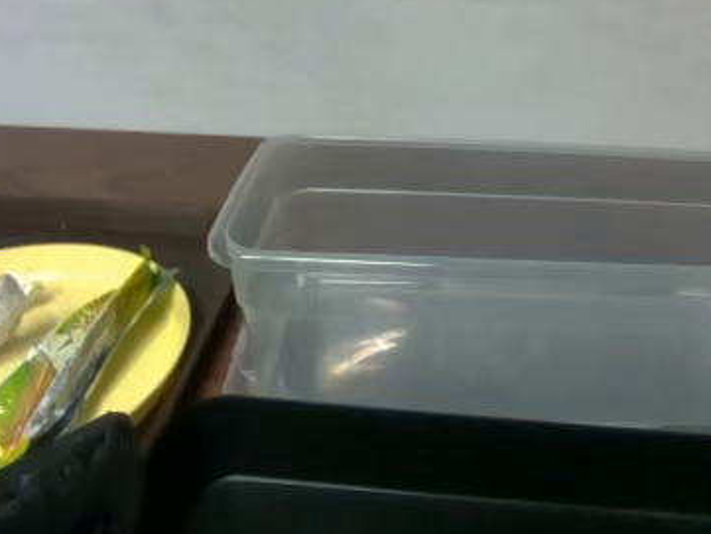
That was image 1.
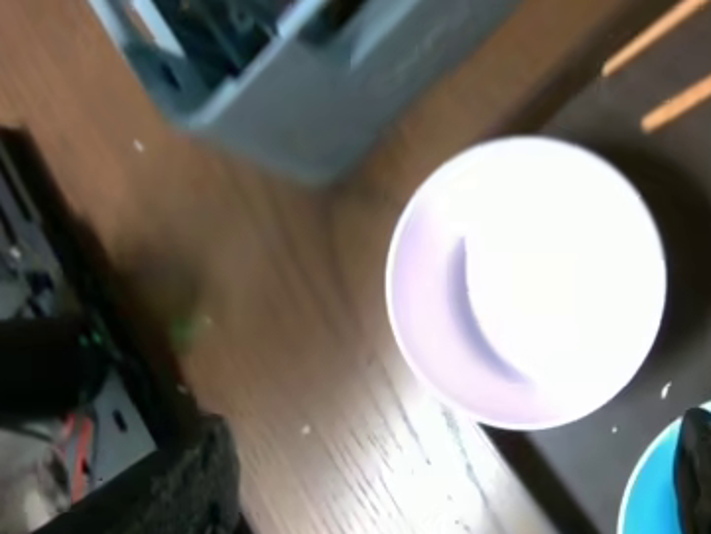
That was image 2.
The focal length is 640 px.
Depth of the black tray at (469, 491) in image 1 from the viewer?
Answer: That's 10.9 inches.
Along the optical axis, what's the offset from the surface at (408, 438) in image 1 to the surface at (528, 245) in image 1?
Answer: I'd say 4.2 inches.
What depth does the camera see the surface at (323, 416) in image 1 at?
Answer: It's roughly 10.8 inches from the lens.
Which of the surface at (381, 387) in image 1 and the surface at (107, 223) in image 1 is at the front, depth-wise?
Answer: That's the surface at (381, 387) in image 1.
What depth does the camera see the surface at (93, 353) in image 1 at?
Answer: The depth is 13.3 inches.
